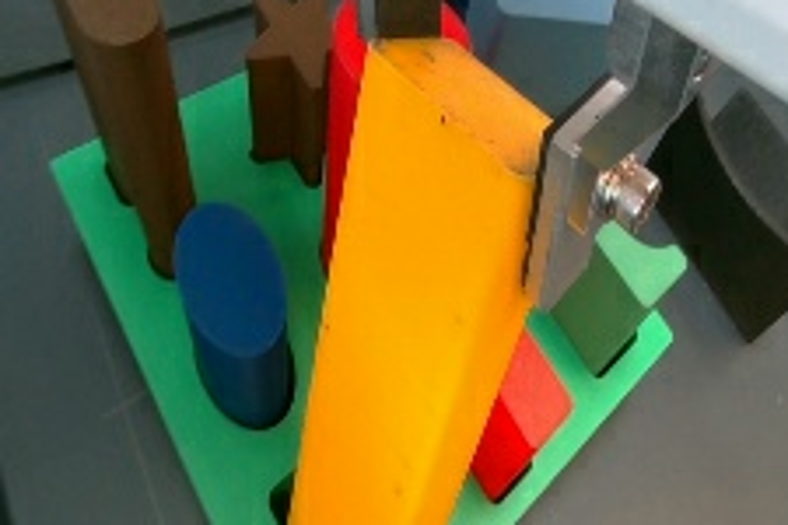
### What's the grasp width for the blue cylinder at <232, 285>?
A: 4.9in
B: 1.3in
C: 3.2in
D: 2.1in
B

### Give the depth of the brown block at <288, 61> relative to the camera.
A: 20.7in
B: 10.3in
B

### As seen in the photo, which lies farther from the camera: the green board or the red cylinder at <344, 36>?
A: the red cylinder
B: the green board
B

### What's the spatial distance between the red cylinder at <344, 36> and the short red block at <530, 404>?
A: 5.0in
B: 2.4in
C: 21.6in
D: 10.3in
A

### How far is the blue cylinder at <232, 285> from me, looking through this camera?
A: 4.7in
B: 8.1in
B

